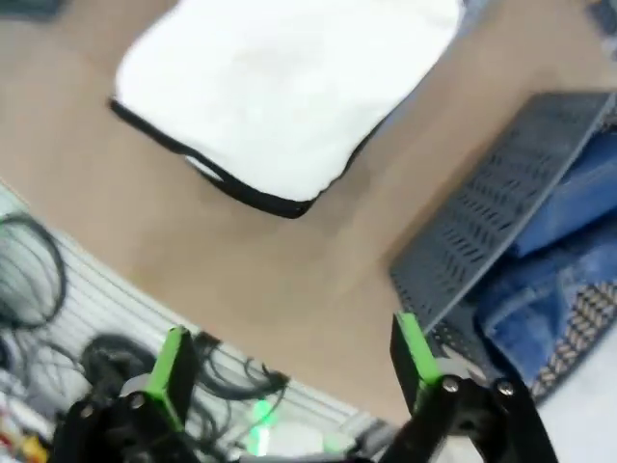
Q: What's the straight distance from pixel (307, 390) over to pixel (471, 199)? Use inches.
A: Approx. 18.4 inches
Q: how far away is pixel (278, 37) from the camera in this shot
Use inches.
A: Approx. 9.2 inches
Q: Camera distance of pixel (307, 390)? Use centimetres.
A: Approx. 61.2 centimetres
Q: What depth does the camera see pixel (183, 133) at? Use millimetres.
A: Approx. 246 millimetres
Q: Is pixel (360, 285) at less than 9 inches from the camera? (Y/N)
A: N
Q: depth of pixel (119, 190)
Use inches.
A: Approx. 12.7 inches
